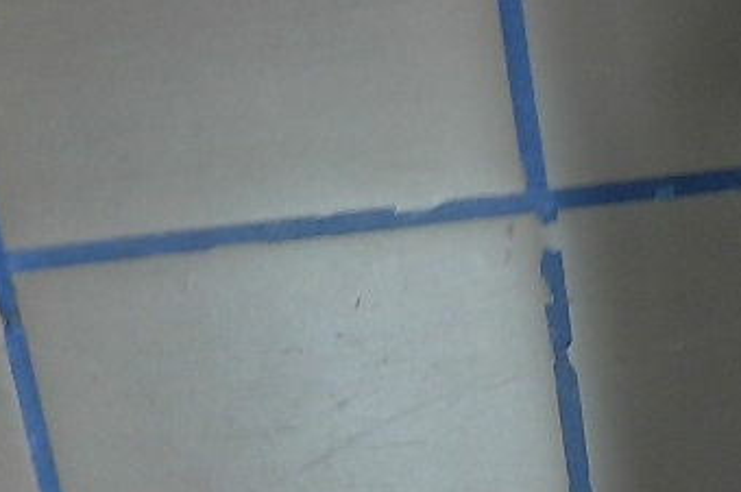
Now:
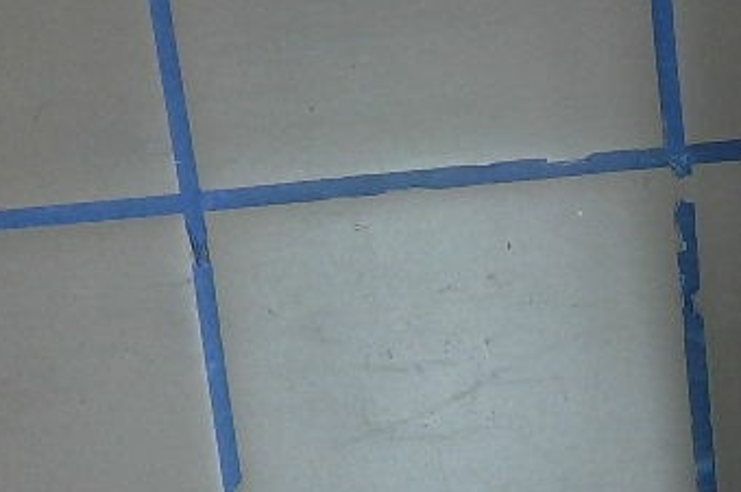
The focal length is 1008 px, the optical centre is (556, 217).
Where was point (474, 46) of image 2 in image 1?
[307, 83]
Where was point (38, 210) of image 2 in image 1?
out of view
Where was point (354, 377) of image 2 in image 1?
[194, 449]
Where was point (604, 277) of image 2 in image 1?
[466, 334]
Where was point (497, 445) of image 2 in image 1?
out of view
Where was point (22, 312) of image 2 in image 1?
out of view
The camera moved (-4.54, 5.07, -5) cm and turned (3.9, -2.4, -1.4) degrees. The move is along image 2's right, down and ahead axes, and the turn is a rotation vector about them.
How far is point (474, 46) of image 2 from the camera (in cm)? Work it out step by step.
Match in image 1: (307, 83)
Lens distortion: small
With the camera's turn undone = (307, 83) rotated by (-3.9, 2.4, 1.4) degrees = (355, 148)
Shift in x = 355 - 474 = -119 px
Pixels from centre = 355 - 556 = -201 px
Depth = (focal length * move right - pixels from centre * move ahead) / shift = (1008 * (-4.54) - (-201) * (-5)) / (-119) = (-4576.32 - 1005) / (-119) = -5581.32 / (-119) = 46.9 cm
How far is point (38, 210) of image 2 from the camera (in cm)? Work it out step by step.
Match in image 1: out of view, so can't triangulate
Depth by eye: about 49.2 cm
